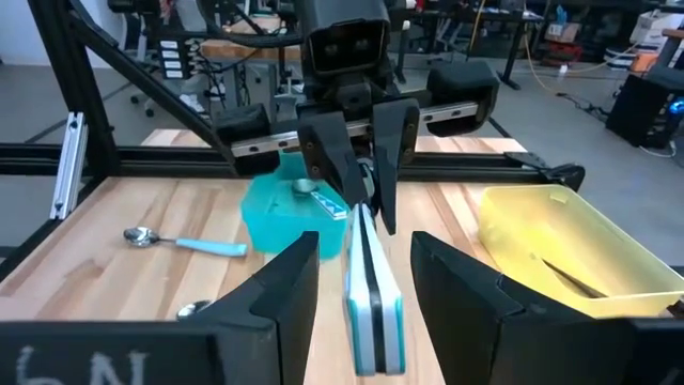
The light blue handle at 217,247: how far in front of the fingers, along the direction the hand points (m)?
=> about 0.271 meters
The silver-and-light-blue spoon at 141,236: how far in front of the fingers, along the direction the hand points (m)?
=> about 0.281 meters
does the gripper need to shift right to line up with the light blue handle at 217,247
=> no
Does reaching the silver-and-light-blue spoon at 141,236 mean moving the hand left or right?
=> left
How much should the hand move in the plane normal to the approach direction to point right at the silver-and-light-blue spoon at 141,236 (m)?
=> 0.254 meters left / 0.146 meters down
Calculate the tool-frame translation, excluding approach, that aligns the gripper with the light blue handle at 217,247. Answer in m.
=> 0.158 meters left / 0.155 meters down
